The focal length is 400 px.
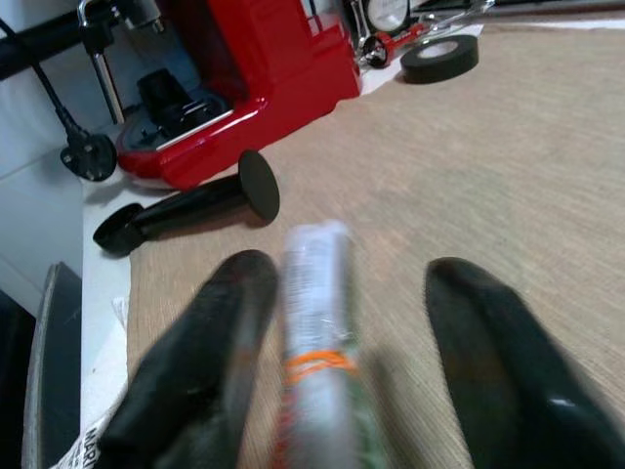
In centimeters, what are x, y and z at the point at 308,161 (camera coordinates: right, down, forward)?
(-0.7, -6.3, 33.7)

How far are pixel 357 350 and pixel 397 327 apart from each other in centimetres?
2.0

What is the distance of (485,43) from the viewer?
396 mm

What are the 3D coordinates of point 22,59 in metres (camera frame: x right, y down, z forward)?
(-0.260, -0.157, 0.352)

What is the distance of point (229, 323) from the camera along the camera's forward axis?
68 mm

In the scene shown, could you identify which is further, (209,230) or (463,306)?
(209,230)

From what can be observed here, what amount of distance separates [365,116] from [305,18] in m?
0.103

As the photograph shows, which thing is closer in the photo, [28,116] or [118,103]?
[118,103]

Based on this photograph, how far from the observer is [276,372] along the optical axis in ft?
0.576

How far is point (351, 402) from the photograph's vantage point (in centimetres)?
14.3

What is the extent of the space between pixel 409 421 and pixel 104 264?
28.0 cm

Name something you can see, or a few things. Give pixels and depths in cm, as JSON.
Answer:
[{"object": "black portafilter", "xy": [185, 209], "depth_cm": 29.7}, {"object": "long white packet", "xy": [318, 332], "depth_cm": 16.1}]

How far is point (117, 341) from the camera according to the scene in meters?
0.241

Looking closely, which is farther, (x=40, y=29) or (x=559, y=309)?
(x=40, y=29)

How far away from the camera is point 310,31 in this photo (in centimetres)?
36.4

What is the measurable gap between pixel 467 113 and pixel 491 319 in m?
0.268

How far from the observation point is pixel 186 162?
36.1 centimetres

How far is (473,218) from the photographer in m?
0.209
